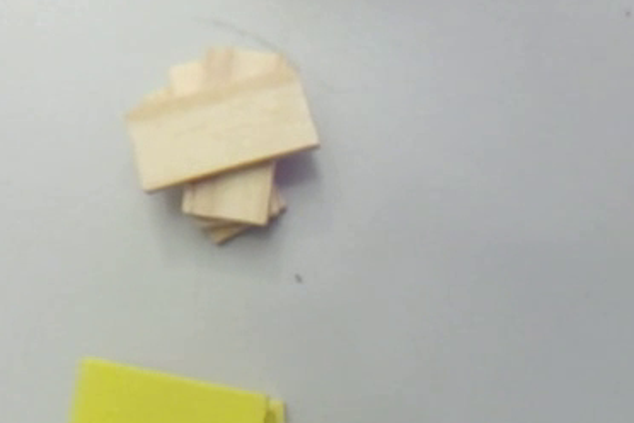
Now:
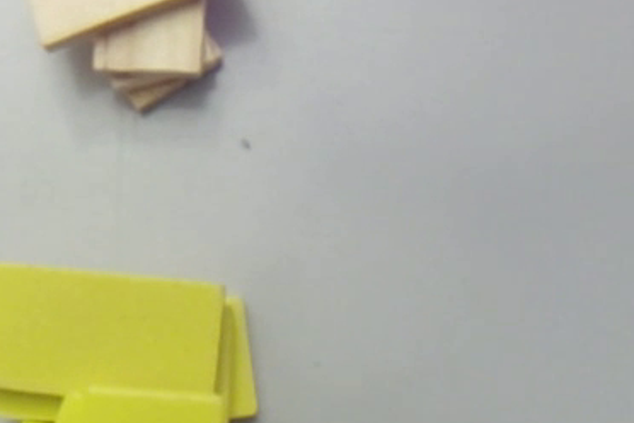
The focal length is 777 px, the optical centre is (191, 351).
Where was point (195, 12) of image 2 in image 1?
[266, 172]
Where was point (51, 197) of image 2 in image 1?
[142, 304]
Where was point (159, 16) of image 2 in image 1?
[237, 173]
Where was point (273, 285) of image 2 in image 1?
[309, 392]
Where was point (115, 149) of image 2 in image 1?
[194, 271]
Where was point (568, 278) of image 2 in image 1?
[549, 404]
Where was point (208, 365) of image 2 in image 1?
out of view
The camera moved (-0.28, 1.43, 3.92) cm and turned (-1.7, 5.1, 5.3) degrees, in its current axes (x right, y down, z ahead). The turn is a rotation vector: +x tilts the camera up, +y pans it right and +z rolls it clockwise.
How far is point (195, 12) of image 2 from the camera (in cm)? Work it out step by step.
Match in image 1: (266, 172)
Lens distortion: too large to triangulate
Estimated depth ≈ 12.5 cm
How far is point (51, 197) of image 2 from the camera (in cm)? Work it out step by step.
Match in image 1: (142, 304)
Lens distortion: small
With the camera's turn undone = (142, 304) rotated by (1.7, -5.1, -5.3) degrees = (67, 288)
Disparity in y = 288 - 197 = 91 px
Pixels from centre = 288 - 351 = -63 px
Depth = (focal length * move down - pixels from centre * move ahead) / disparity = (777 * 1.43 - (-63) * 3.92) / 91 = (1111.11 - (-246.96)) / 91 = 1358.07 / 91 = 14.9 cm
